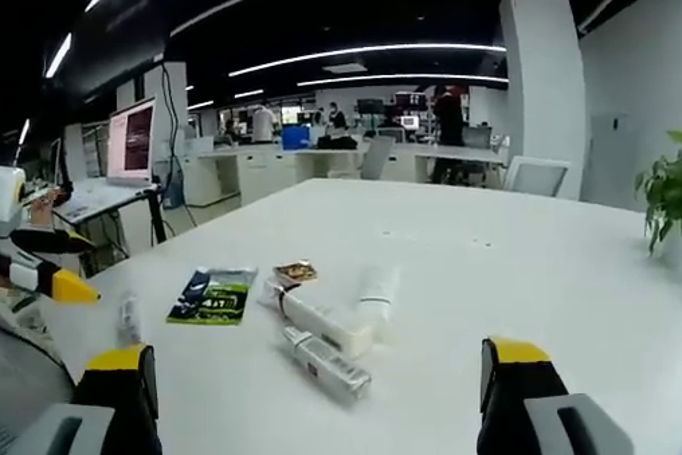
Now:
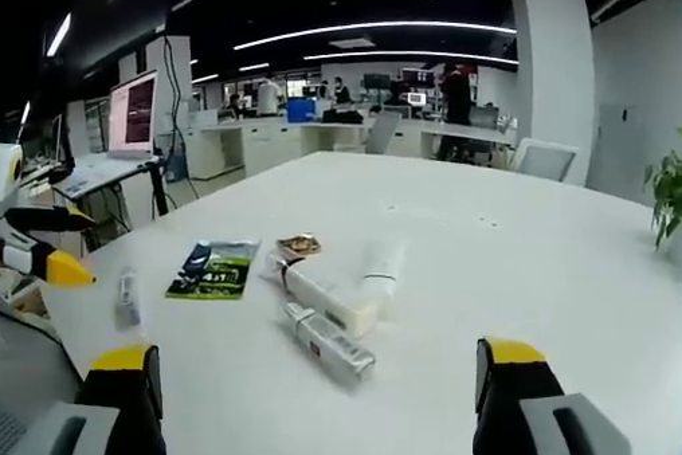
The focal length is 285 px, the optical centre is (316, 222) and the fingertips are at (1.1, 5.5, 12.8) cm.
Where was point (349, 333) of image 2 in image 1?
[345, 354]
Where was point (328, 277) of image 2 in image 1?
[324, 302]
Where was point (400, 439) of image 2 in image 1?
[398, 453]
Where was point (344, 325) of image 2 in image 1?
[340, 346]
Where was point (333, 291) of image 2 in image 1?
[329, 315]
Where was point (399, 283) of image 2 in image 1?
[394, 306]
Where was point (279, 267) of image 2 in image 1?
[277, 293]
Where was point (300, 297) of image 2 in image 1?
[297, 321]
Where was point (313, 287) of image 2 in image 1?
[310, 312]
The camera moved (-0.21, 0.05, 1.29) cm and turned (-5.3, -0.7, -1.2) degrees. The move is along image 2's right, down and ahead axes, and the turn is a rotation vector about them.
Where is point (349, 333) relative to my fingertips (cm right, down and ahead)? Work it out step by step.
Same point in image 1: (345, 354)
Lens distortion: small
Corrected for the turn = (345, 354) rotated by (5.3, 0.7, 1.2) degrees = (345, 324)
Disparity in y = 324 - 333 = -9 px, too small to triangulate
Estimated depth ≈ 27.2 cm
Right of the camera ≈ 3.3 cm
Down from the camera ≈ 11.3 cm
Offset = (right, down, depth) - fingertips = (3.3, 11.3, 27.2) - (1.1, 5.5, 12.8) = (2.2, 5.8, 14.4) cm
Between the fingers? no
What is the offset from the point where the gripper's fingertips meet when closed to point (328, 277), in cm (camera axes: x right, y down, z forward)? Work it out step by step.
Same point in image 1: (324, 302)
Lens distortion: small
Corrected for the turn = (324, 302) rotated by (5.3, 0.7, 1.2) degrees = (326, 274)
Disparity in y = 274 - 277 = -3 px, too small to triangulate
Estimated depth ≈ 32.0 cm
Right of the camera = (x - centre x) · depth / focal length = (328 - 316) · 32.0 / 285 = 1.3 cm
Down from the camera = (y - centre y) · depth / focal length = (277 - 222) · 32.0 / 285 = 6.2 cm
Offset = (right, down, depth) - fingertips = (1.3, 6.2, 32.0) - (1.1, 5.5, 12.8) = (0.2, 0.7, 19.2) cm
Between the fingers? no
